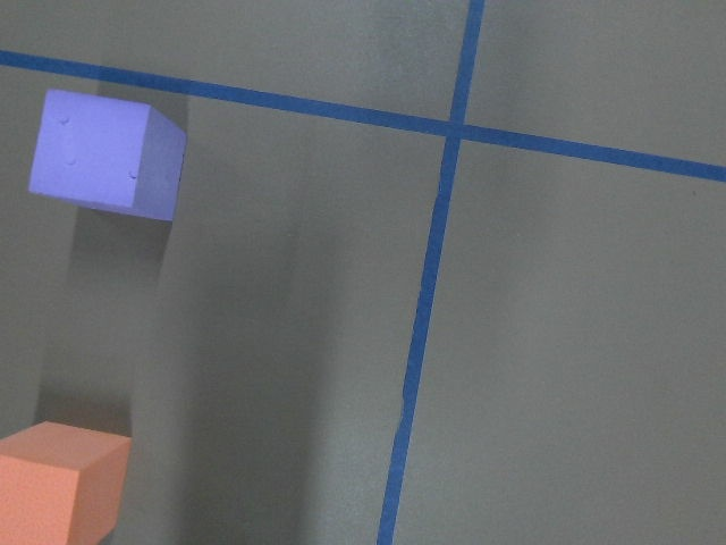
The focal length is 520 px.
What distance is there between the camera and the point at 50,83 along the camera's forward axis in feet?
1.178

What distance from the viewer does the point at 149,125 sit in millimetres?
299

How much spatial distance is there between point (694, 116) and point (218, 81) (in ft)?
1.070

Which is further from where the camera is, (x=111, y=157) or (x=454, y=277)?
(x=454, y=277)

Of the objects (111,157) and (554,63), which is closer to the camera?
(111,157)

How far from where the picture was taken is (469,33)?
0.358 m

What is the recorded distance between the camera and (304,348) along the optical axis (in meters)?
0.354

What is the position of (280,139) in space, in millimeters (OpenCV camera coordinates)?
(-56, -90, 357)

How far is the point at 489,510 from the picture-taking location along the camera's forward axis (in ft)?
1.151

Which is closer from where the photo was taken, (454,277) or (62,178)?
(62,178)

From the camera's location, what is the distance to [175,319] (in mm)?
355

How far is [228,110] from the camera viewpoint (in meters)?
0.358

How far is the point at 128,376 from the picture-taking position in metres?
0.354

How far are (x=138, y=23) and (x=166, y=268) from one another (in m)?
0.170

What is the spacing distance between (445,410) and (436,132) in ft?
0.618

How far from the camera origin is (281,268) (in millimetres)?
355

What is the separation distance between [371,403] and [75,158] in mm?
235

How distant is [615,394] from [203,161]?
32.0 centimetres

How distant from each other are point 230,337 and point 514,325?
192 millimetres

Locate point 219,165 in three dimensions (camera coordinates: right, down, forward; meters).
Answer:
(-0.098, -0.072, 0.357)

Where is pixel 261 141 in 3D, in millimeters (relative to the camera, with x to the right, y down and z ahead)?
(-69, -88, 357)
